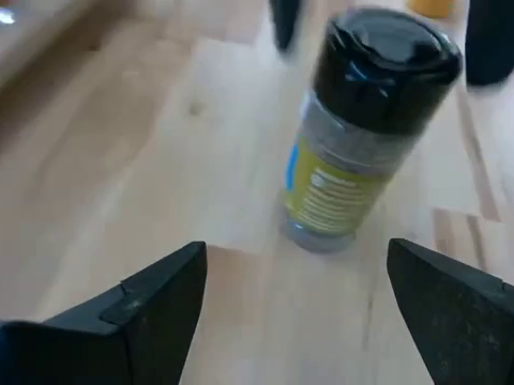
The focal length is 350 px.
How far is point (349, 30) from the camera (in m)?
0.106
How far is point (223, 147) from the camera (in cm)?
21.5
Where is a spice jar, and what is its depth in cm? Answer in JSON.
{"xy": [389, 68], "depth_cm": 9.8}
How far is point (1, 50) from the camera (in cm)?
17.7
